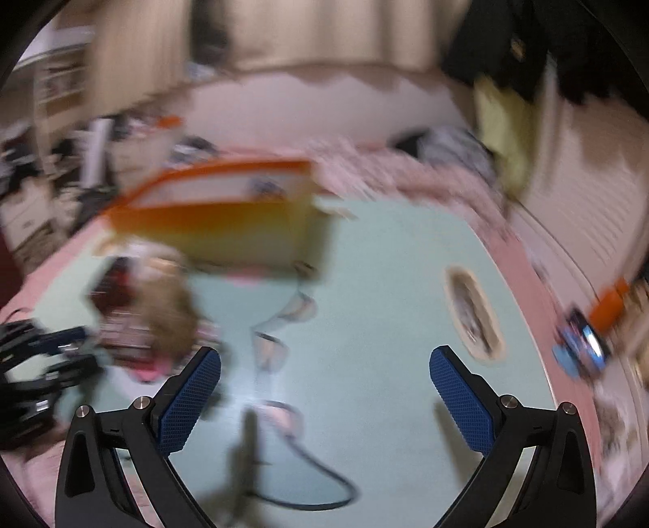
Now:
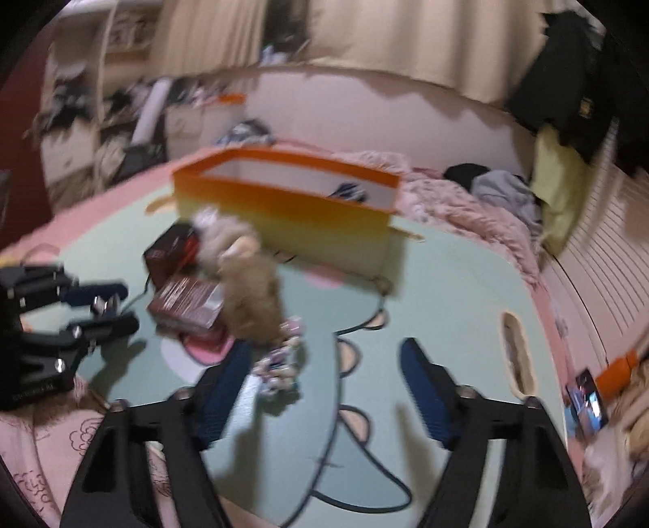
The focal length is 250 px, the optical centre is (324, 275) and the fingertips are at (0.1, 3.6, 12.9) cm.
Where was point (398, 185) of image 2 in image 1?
[313, 170]
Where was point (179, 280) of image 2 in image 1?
[117, 313]
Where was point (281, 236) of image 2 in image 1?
[204, 249]
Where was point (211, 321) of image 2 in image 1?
[141, 343]
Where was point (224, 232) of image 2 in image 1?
[147, 258]
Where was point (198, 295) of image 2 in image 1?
[131, 322]
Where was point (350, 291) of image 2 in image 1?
[271, 285]
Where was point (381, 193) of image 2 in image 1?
[292, 182]
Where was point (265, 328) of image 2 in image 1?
[182, 339]
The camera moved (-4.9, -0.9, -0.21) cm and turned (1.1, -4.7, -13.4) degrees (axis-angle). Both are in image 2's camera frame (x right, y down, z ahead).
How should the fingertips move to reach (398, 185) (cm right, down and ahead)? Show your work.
Same point in image 1: (313, 170)
Lens distortion: too large to triangulate
Depth ≈ 27.6 cm
Right of the camera ≈ 8.9 cm
Down from the camera ≈ -10.7 cm
From the fingertips = (right, down, depth) − fingertips = (8.9, -10.7, 27.6) − (0.1, 3.6, 12.9) = (8.8, -14.3, 14.7) cm
Between the fingers? no
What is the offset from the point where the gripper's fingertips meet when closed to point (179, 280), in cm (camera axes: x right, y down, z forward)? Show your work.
Same point in image 1: (117, 313)
Lens distortion: too large to triangulate
Depth ≈ 16.5 cm
Right of the camera ≈ -10.9 cm
Down from the camera ≈ 0.3 cm
From the fingertips = (right, down, depth) − fingertips = (-10.9, 0.3, 16.5) − (0.1, 3.6, 12.9) = (-11.0, -3.3, 3.6) cm
Between the fingers? no
